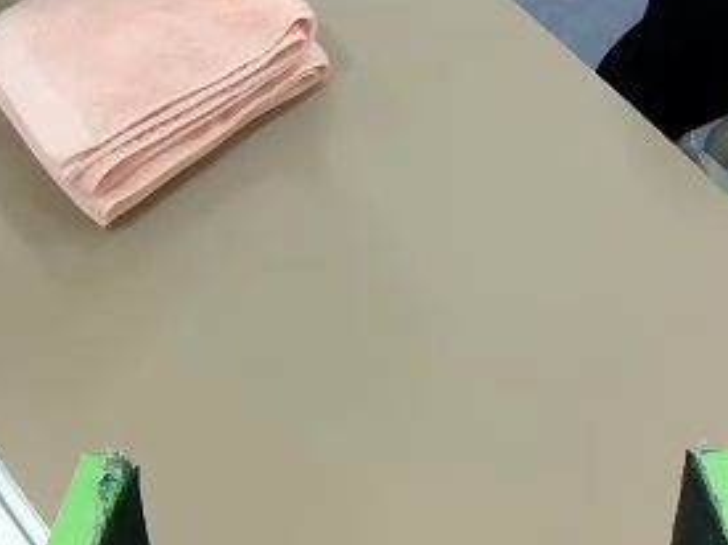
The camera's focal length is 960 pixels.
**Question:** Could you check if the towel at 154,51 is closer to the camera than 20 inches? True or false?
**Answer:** false

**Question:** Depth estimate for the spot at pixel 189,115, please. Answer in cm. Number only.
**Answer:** 72.7

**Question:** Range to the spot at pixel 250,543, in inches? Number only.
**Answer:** 25.2

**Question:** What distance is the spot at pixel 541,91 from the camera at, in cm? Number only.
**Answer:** 81.7

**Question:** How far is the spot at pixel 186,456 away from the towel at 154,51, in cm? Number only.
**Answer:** 31.7

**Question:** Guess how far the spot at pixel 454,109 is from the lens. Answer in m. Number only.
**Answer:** 0.801

